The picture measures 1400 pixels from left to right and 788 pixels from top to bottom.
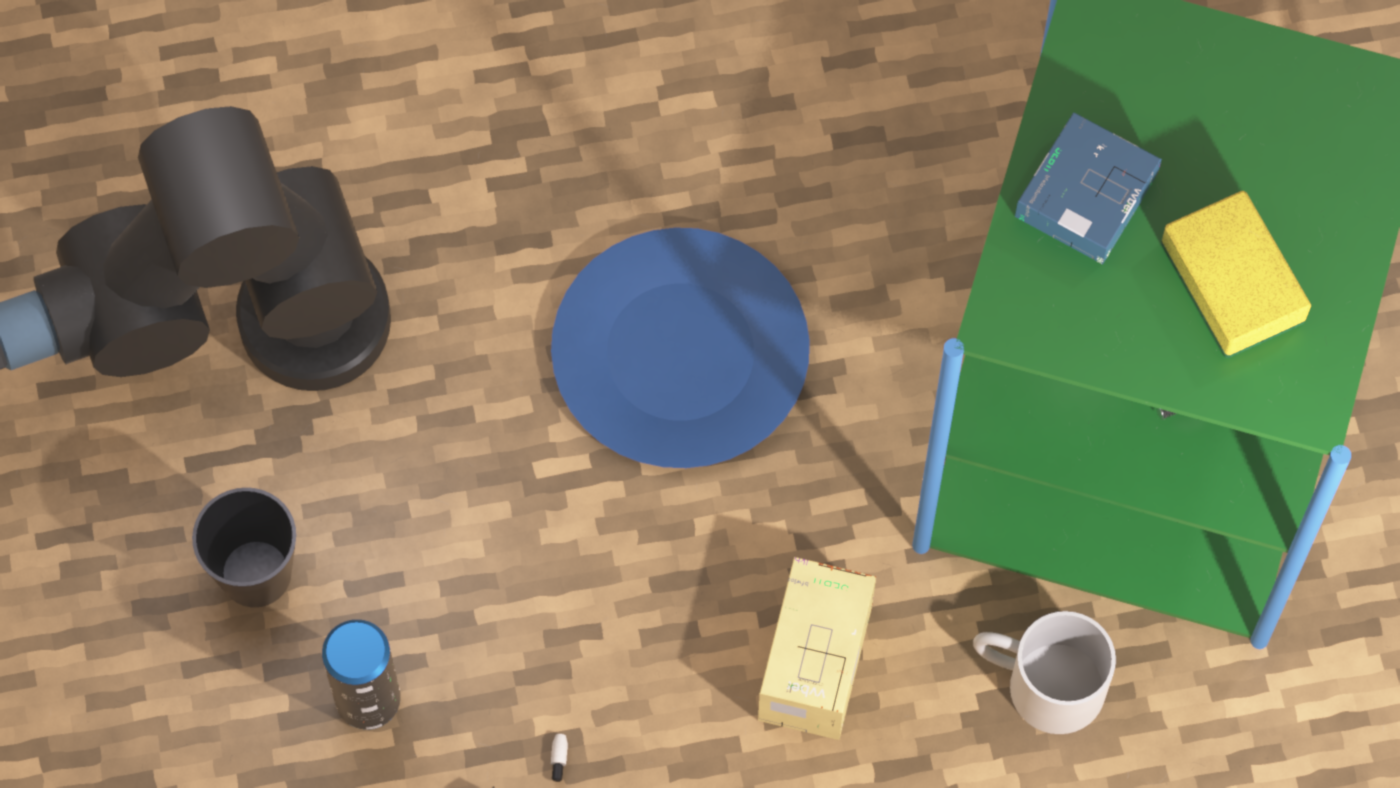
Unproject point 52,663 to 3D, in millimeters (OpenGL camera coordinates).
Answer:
(-524, -218, -3305)

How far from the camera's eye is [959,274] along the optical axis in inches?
134.94

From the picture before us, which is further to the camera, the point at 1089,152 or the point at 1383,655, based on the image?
the point at 1383,655

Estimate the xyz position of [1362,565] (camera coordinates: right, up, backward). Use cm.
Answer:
(54.2, -14.0, -333.7)

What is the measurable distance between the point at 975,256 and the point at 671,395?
11.23 inches

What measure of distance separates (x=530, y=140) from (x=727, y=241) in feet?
0.640

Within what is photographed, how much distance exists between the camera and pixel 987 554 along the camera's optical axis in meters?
3.332

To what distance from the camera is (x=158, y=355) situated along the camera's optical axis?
326.3cm

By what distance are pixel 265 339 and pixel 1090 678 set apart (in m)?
0.731

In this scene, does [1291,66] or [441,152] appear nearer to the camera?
[1291,66]

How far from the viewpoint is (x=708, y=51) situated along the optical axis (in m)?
3.500

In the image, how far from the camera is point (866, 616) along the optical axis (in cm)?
324.3

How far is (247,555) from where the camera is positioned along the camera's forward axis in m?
3.333

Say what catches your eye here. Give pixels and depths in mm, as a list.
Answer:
- can (361, 674): 3162 mm
- sponge (1235, 274): 2912 mm

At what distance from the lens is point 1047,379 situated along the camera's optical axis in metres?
3.152

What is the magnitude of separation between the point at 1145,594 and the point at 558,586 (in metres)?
0.478

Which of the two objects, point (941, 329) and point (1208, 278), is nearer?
point (1208, 278)

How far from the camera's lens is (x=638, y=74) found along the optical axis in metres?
3.492
